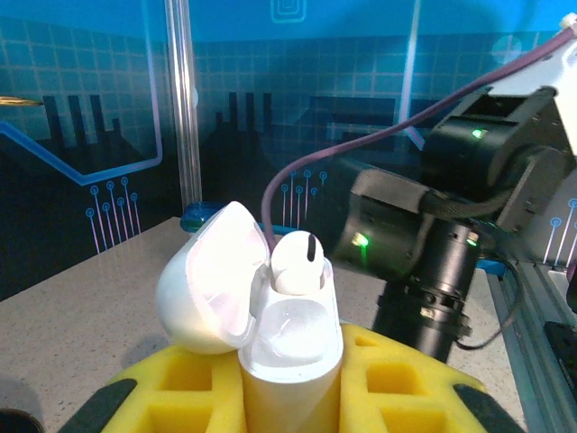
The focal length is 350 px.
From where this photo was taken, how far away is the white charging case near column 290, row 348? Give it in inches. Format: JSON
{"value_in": 2.8}

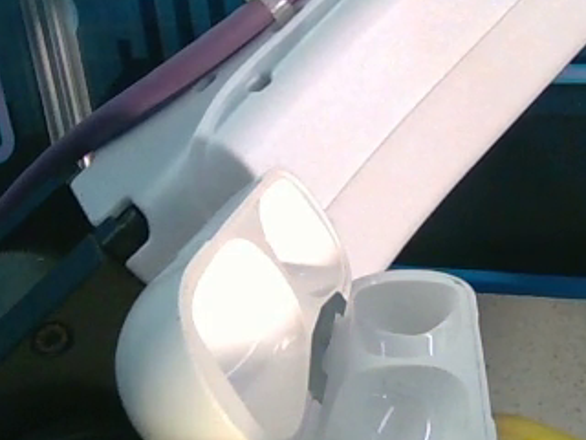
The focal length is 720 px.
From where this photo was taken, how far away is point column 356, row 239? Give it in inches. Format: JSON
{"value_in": 5.9}

